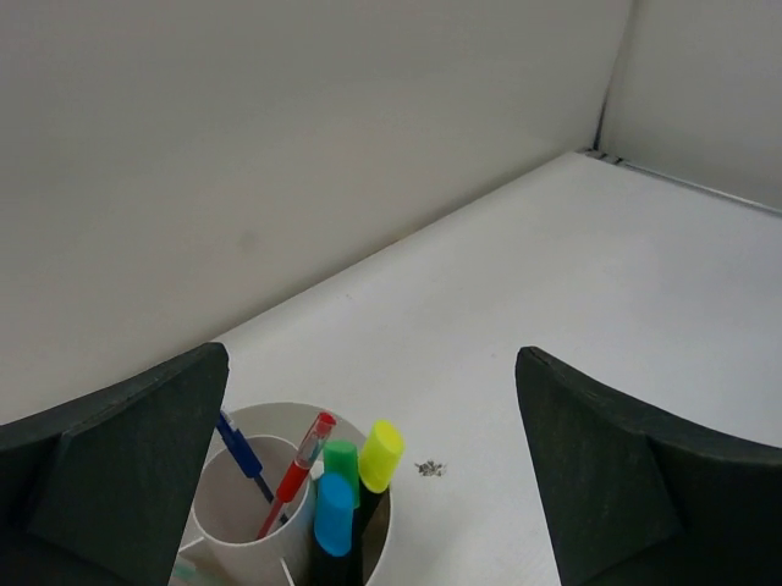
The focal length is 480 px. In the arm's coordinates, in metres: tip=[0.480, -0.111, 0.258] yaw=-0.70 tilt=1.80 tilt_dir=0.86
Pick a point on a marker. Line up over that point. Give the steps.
Marker: at (332, 531)
Where the gripper would land: below the image
Gap right in the image ≈ -0.029 m
Gap up in the image ≈ 0.010 m
Image right, in the arm's axes = (cos(yaw), sin(yaw)) = (cos(-0.70), sin(-0.70)) = (0.765, -0.644)
Image up, in the arm's axes = (-sin(yaw), cos(yaw)) = (0.644, 0.765)
Move = gap right × image right + gap up × image up = -0.029 × (0.765, -0.644) + 0.010 × (0.644, 0.765) = (-0.016, 0.026) m
New position = tip + move = (0.480, -0.111) + (-0.016, 0.026) = (0.464, -0.085) m
Distance to move = √((-0.016)² + 0.026²) = 0.031 m
Lined up to begin with (within 0.02 m)? 0.031 ≥ 0.02, so no
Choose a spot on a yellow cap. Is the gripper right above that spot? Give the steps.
Yellow cap: at (381, 452)
Where the gripper would land: below the image
Gap right in the image ≈ -0.004 m
Gap up in the image ≈ 0.047 m
Image right, in the arm's axes = (cos(yaw), sin(yaw)) = (cos(-0.70), sin(-0.70)) = (0.765, -0.644)
Image up, in the arm's axes = (-sin(yaw), cos(yaw)) = (0.644, 0.765)
Move = gap right × image right + gap up × image up = -0.004 × (0.765, -0.644) + 0.047 × (0.644, 0.765) = (0.027, 0.039) m
New position = tip + move = (0.480, -0.111) + (0.027, 0.039) = (0.507, -0.072) m
Distance to move = √(0.027² + 0.039²) = 0.047 m
Lined up (within 0.02 m)? 0.047 ≥ 0.02, so no
